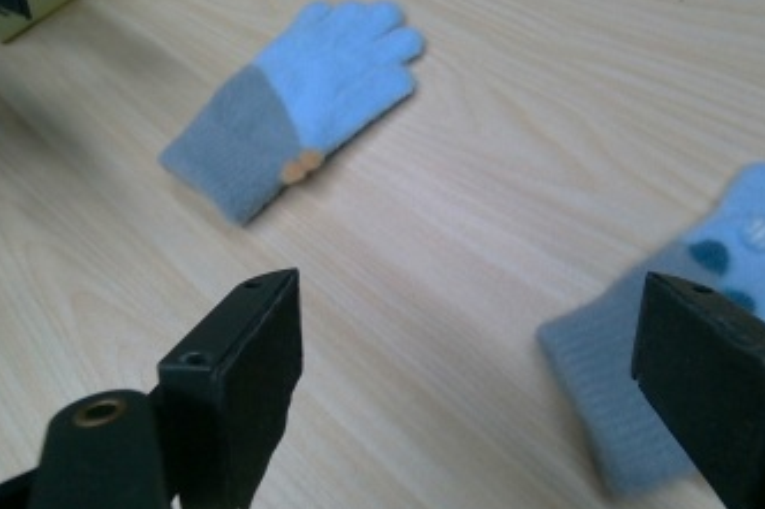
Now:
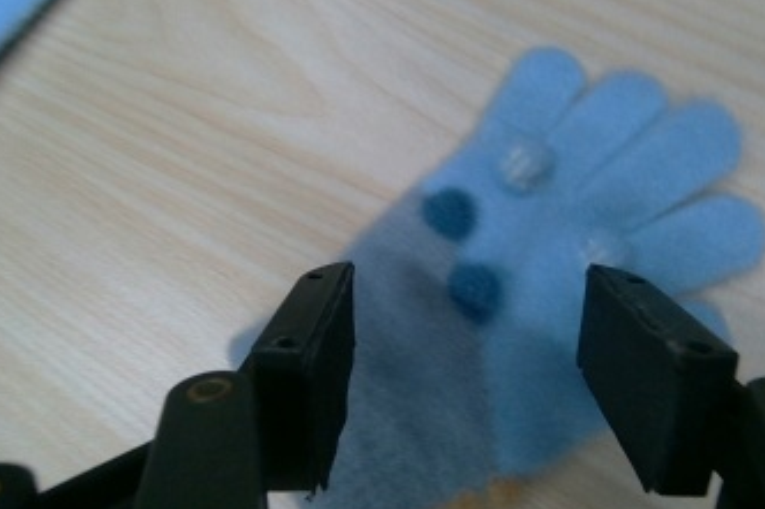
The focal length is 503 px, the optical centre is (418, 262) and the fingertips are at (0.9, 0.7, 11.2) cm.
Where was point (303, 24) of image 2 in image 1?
[578, 132]
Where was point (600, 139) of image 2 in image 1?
out of view
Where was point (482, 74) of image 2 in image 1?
[713, 176]
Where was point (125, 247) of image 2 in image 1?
[440, 260]
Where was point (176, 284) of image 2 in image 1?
[479, 290]
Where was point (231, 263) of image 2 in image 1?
[524, 281]
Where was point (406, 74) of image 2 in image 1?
[655, 170]
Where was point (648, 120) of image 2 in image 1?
out of view
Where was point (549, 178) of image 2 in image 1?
out of view
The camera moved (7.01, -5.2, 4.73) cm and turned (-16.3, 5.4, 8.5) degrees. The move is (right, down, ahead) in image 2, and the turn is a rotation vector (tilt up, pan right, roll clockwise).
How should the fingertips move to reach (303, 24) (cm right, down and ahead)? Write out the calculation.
Match in image 1: (578, 132)
Lens distortion: small
Corrected for the turn = (578, 132) rotated by (16.3, -5.4, -8.5) degrees = (510, -54)
Parallax in x = 510 - 303 = 207 px
Pixels from centre = 510 - 418 = 92 px
Depth = (focal length * move right - pixels from centre * move ahead) / parallax = (503 * 7.01 - 92 * 4.73) / 207 = (3526.03 - 435.16) / 207 = 3090.87 / 207 = 14.9 cm
Right of the camera = (x - centre x) * depth / focal length = (303 - 418) * 14.9 / 503 = -3.4 cm
Down from the camera = (y - centre y) * depth / focal length = (24 - 262) * 14.9 / 503 = -7.1 cm
From the fingertips = (right, down, depth) - fingertips = (-3.4, -7.1, 14.9) - (0.9, 0.7, 11.2) = (-4.3, -7.8, 3.7) cm
Would closing now pinch that exact spot? no
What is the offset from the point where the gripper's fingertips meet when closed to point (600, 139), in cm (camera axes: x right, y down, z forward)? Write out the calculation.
Match in image 1: out of view, so can't triangulate
Depth by eye ~ 12.5 cm
Right of the camera = (x - centre x) * depth / focal length = (600 - 418) * 12.5 / 503 = 4.5 cm
Down from the camera = (y - centre y) * depth / focal length = (139 - 262) * 12.5 / 503 = -3.1 cm
From the fingertips = (right, down, depth) - fingertips = (4.5, -3.1, 12.5) - (0.9, 0.7, 11.2) = (3.6, -3.8, 1.3) cm
Would closing now pinch that exact spot? no
